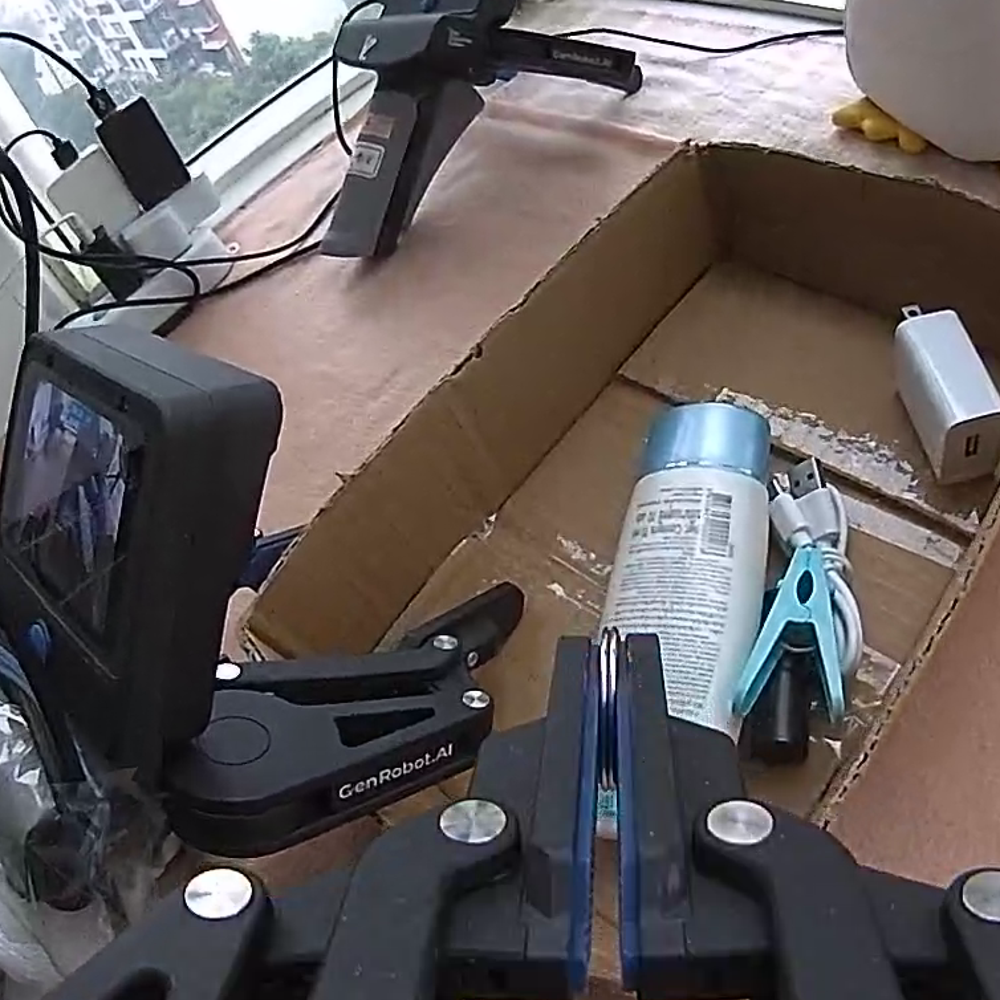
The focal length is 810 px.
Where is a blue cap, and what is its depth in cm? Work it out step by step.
Pixel: (708, 433)
Edge pixels: (647, 436), (769, 446)
Apparent span = √((769 − 647)² + (446 − 436)²) = 122 px
Real span ≈ 4.0 cm
Distance = focal length × real span ÷ apparent span = 810 × 4.0 ÷ 122 = 26.6 cm
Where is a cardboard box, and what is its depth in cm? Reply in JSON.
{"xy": [752, 277], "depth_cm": 33.9}
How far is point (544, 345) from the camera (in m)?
0.29
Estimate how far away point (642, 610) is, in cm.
22.7
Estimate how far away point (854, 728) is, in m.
0.22
